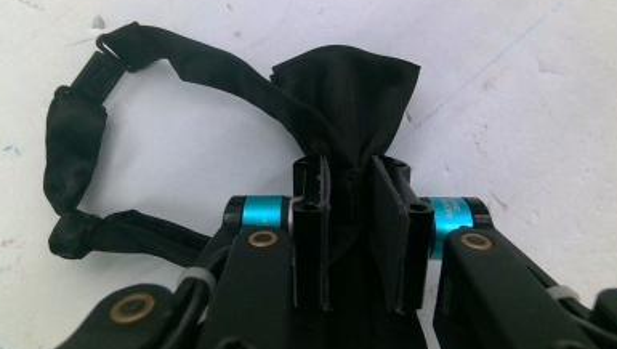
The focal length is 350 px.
**What depth would a depth sensor at the camera report for the spot at (520, 178)? (in millimeters) Just the number.**
112

**What distance separates the spot at (483, 52) from the spot at (564, 60)? (in millimeters) Just the number.**
27

**Could you estimate how far the spot at (239, 136) is from the camera? (in millimeters) Just the number.**
125

